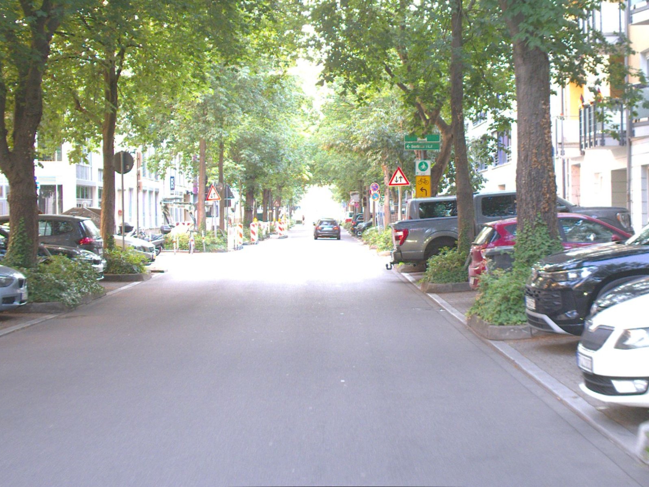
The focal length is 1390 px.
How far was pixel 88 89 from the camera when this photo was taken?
35.7 m

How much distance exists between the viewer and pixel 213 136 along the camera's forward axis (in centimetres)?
6064

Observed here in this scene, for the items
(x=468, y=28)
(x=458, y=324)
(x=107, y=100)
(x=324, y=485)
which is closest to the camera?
(x=324, y=485)

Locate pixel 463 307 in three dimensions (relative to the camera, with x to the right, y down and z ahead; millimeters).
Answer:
(2384, 1090, 23866)

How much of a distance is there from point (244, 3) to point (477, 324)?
25.5 feet

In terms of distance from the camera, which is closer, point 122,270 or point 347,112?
point 122,270

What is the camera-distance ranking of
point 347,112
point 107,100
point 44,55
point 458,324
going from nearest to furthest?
point 458,324, point 44,55, point 107,100, point 347,112

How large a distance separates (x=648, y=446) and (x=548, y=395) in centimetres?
319

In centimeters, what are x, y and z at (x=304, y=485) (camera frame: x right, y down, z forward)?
(-12, 138, 799)

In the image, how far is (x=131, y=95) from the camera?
1387 inches

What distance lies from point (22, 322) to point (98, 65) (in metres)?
11.8

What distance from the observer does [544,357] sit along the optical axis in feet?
49.2

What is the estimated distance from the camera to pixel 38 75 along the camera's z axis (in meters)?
26.2

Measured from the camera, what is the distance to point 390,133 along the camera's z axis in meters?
50.8

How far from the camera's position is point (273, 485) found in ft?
26.2

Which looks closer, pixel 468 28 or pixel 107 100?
pixel 468 28

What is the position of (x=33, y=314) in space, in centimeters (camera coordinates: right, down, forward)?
(-490, 119, 2339)

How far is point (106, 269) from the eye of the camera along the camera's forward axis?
1130 inches

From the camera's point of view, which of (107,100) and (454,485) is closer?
(454,485)

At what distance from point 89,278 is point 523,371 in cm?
1411

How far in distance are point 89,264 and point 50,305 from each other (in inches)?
154

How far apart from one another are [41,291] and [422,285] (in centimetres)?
1015

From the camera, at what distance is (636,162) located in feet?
132
